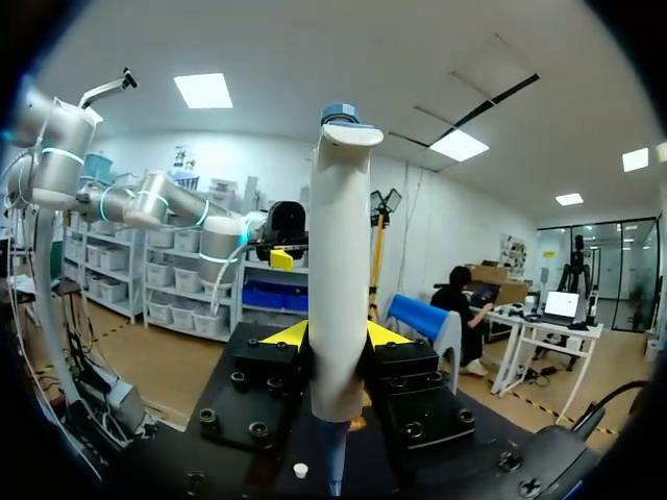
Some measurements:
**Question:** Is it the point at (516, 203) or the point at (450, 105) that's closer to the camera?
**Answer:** the point at (450, 105)

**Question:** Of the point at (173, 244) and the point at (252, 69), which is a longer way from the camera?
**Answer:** the point at (173, 244)

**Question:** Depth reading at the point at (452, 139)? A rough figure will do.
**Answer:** 2.2 metres

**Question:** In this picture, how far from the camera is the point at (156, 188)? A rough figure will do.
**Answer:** 0.5 metres

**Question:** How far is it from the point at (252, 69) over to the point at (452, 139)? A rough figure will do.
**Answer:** 2.3 metres

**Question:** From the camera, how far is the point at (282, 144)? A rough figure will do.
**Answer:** 2.6 metres

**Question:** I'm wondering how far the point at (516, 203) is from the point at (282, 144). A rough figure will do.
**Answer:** 4.8 metres

